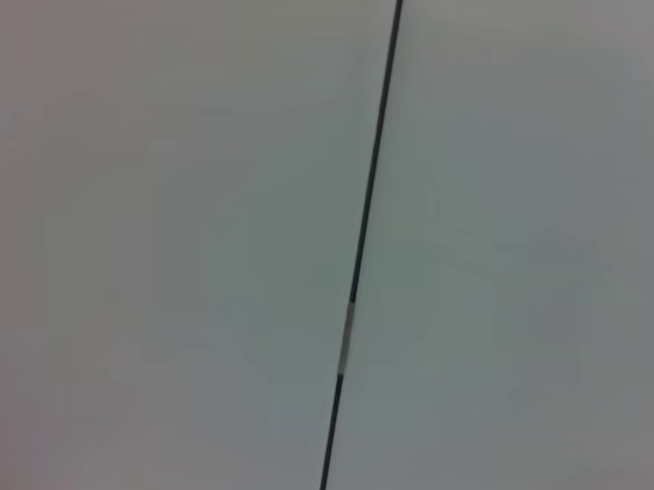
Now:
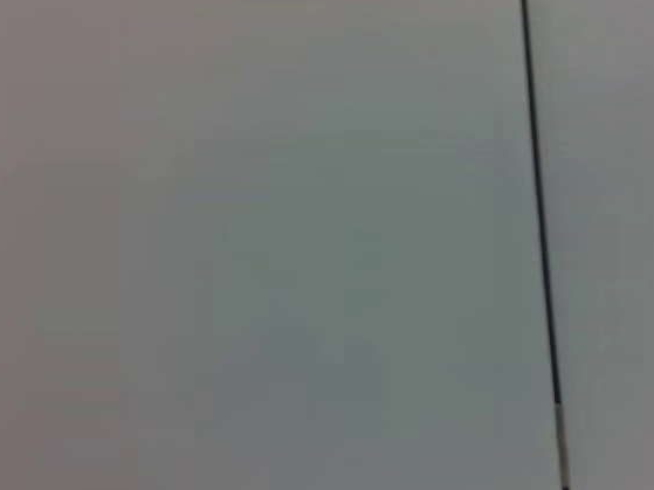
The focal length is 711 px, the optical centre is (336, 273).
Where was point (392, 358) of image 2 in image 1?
[216, 235]
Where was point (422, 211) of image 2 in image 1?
[274, 101]
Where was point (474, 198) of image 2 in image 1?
[323, 101]
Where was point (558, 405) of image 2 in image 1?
[352, 303]
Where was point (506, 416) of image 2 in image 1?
[308, 306]
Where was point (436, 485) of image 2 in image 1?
[233, 357]
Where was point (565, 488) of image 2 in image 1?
[340, 375]
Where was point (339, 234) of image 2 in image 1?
[189, 105]
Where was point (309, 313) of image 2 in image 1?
[144, 175]
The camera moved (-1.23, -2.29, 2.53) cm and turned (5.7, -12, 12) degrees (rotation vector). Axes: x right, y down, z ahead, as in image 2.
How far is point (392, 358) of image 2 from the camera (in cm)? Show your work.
Same point in image 1: (216, 235)
Lens distortion: small
Corrected for the turn = (216, 235) rotated by (-5.7, 12, -12) degrees = (367, 316)
Disparity in y = 316 - 358 = -42 px
Pixels from centre = 316 - 273 = 43 px
Depth = (focal length * move down - pixels from centre * move ahead) / disparity = (711 * (-2.29) - 43 * 2.53) / (-42) = (-1628.19 - 108.79) / (-42) = -1736.98 / (-42) = 41.4 cm
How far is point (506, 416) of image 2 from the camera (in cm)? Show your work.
Same point in image 1: (308, 306)
Lens distortion: small
Corrected for the turn = (308, 306) rotated by (-5.7, 12, -12) degrees = (473, 368)
Disparity in y = 368 - 416 = -48 px
Pixels from centre = 368 - 273 = 95 px
Depth = (focal length * move down - pixels from centre * move ahead) / disparity = (711 * (-2.29) - 95 * 2.53) / (-48) = (-1628.19 - 240.35) / (-48) = -1868.54 / (-48) = 38.9 cm
